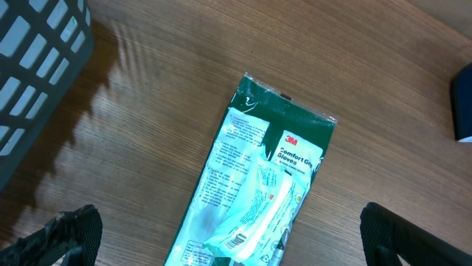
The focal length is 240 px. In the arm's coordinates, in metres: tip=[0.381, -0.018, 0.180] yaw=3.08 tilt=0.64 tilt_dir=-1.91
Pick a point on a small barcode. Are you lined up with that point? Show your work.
Small barcode: pixel (240, 239)
Spot straight below the gripper: (203, 187)
Error right in the picture ~ 0.035 m
Error up in the picture ~ -0.049 m
Picture right, in the arm's axes = (cos(yaw), sin(yaw)) = (cos(3.08), sin(3.08)) = (-0.998, 0.062)
Picture up, in the arm's axes = (-sin(yaw), cos(yaw)) = (-0.062, -0.998)
Move = error right * picture right + error up * picture up = 0.035 * (-0.998, 0.062) + (-0.049) * (-0.062, -0.998) = (-0.032, 0.051) m
Goal = tip + move = (0.381, -0.018) + (-0.032, 0.051) = (0.349, 0.033) m
Distance to move = sqrt((-0.032)**2 + 0.051**2) = 0.060 m
Lined up (within 0.02 m)? 0.060 >= 0.02, so no
